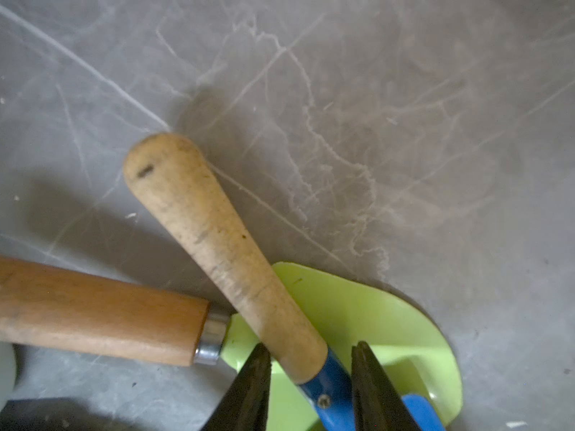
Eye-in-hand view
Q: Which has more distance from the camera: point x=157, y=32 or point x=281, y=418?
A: Point x=281, y=418 is deeper.
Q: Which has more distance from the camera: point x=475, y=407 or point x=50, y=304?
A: Point x=475, y=407 is deeper.
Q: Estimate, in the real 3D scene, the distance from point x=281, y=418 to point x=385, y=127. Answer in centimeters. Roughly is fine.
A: I get 12 centimeters.
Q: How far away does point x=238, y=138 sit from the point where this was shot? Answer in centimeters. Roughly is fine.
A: Roughly 9 centimeters.
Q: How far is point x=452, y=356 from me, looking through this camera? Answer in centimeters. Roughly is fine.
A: Its depth is about 10 centimeters.
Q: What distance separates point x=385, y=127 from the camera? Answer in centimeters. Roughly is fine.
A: Roughly 9 centimeters from the viewpoint.
